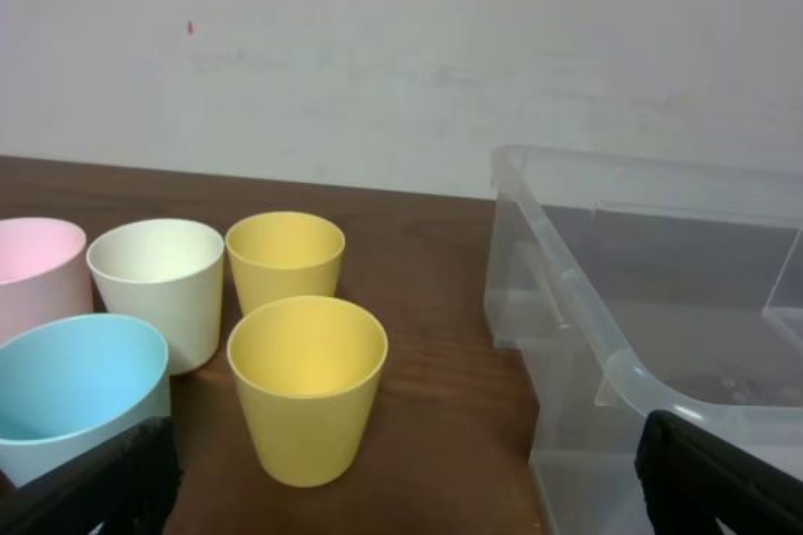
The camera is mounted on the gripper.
Carrying the blue bowl seen at x=70, y=384 to the yellow cup seen at x=308, y=344 means a horizontal move to the right in the frame.
Horizontally, the gripper falls on this side of the pale white cup seen at x=155, y=259 in the photo: right
From the jaws, the container seen at x=678, y=287 is off to the right as seen in the photo.
the yellow cup seen at x=308, y=344 is the destination; in depth from the camera, the container seen at x=678, y=287 goes closer
Considering only the image's vertical axis, the way the yellow cup seen at x=308, y=344 lies from the pale white cup seen at x=155, y=259 is down.
the container seen at x=678, y=287 is the destination; in depth from the camera, the blue bowl seen at x=70, y=384 goes farther
